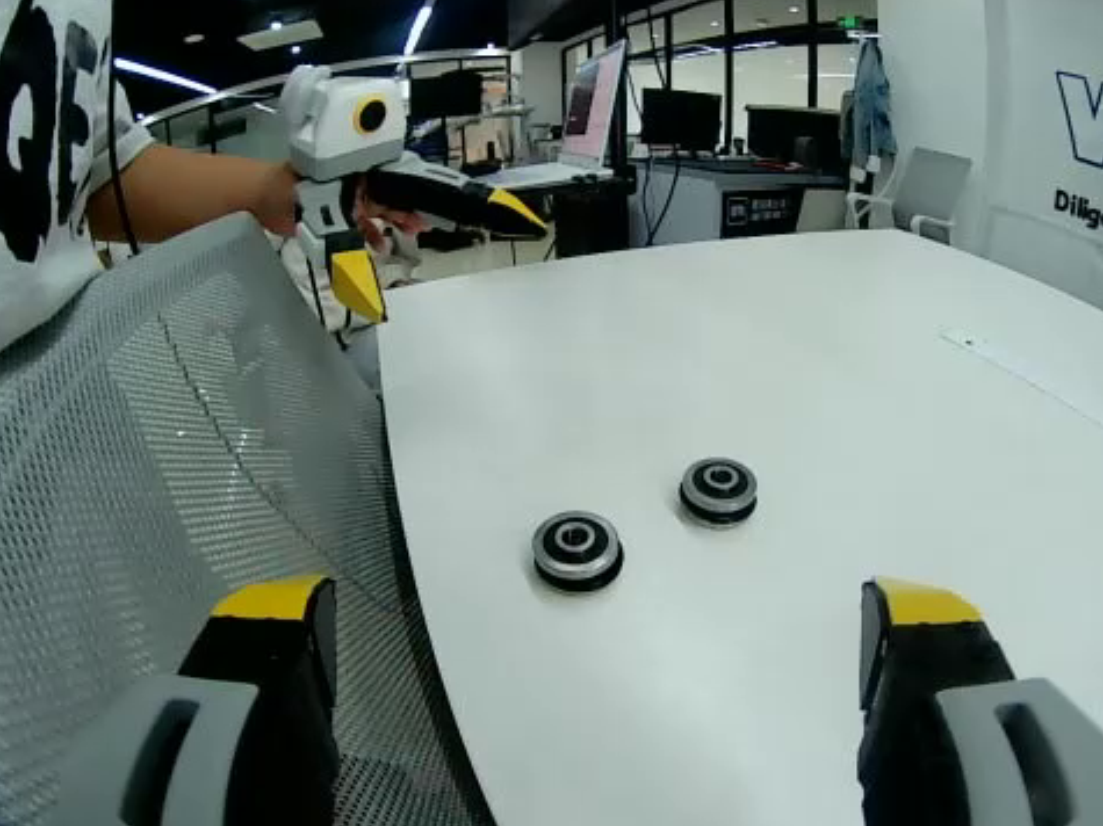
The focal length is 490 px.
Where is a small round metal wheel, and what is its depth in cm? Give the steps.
Location: (574, 546)
Endpoints: (532, 551), (621, 551)
Apparent size = 621 - 532 = 89 px
True size ≈ 4.3 cm
Distance = focal length * true size / apparent size = 490 * 4.3 / 89 = 23.7 cm
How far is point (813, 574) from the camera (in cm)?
21.9
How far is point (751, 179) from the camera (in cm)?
187.0
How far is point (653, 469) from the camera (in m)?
0.305
